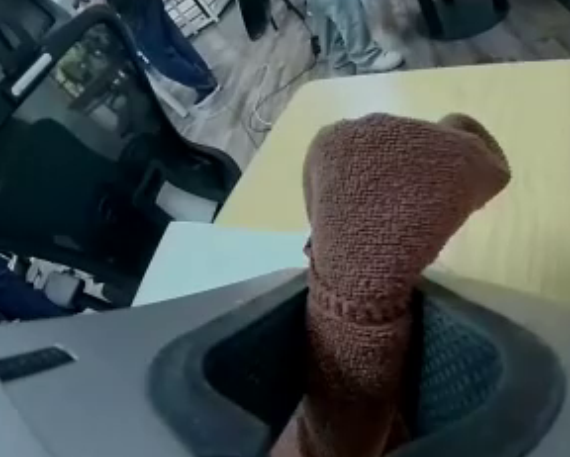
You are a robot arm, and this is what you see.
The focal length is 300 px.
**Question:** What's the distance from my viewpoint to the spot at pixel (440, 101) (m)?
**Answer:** The camera is 0.234 m from the spot at pixel (440, 101).

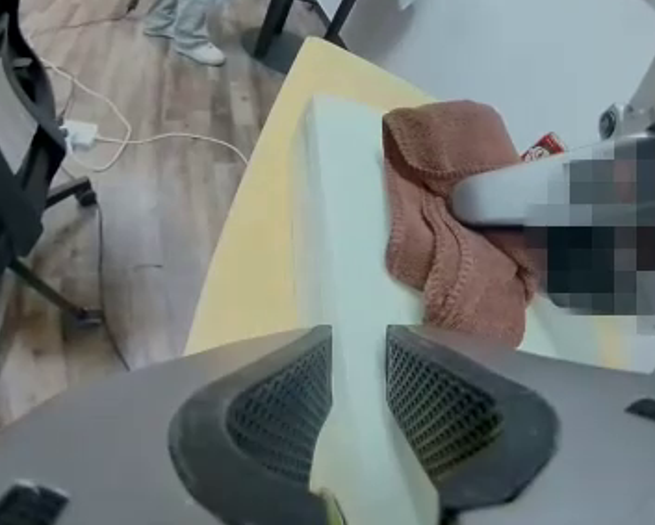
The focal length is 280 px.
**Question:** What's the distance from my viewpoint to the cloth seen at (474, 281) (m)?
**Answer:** The camera is 0.116 m from the cloth seen at (474, 281).

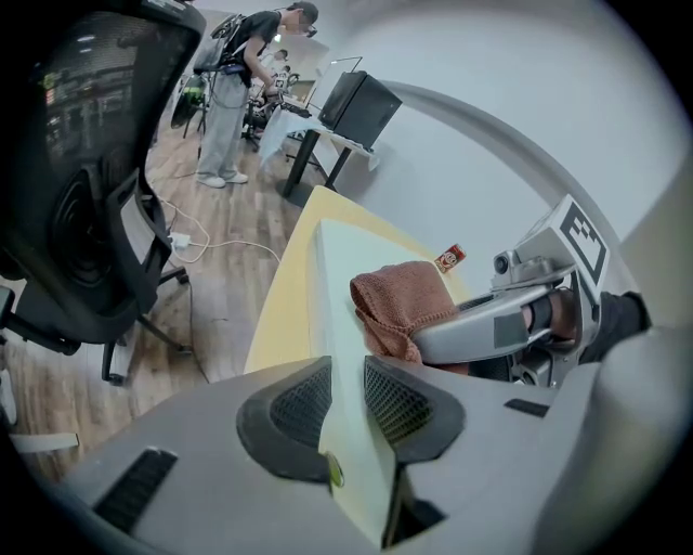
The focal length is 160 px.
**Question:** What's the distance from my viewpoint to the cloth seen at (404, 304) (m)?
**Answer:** The camera is 0.108 m from the cloth seen at (404, 304).

